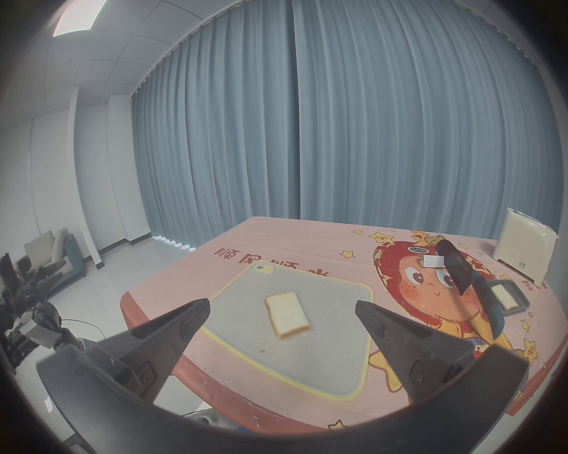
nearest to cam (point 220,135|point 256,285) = Point 256,285.
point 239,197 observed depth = 1.4 metres.
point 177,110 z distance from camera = 1.3 metres.
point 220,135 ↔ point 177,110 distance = 0.8 metres.
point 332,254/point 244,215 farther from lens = Point 244,215.
